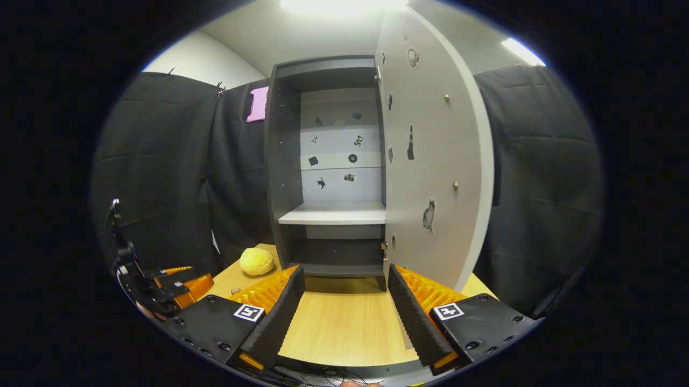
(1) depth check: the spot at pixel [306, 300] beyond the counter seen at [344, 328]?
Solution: yes
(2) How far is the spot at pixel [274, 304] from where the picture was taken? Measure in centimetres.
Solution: I'd estimate 8.0 cm.
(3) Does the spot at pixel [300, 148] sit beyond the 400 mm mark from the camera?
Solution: yes
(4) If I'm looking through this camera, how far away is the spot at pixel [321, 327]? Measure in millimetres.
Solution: 362 mm or so.
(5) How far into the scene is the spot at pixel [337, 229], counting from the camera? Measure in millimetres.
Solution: I'd say 772 mm.
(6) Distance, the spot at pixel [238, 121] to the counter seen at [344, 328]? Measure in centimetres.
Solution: Close to 128.3 cm.
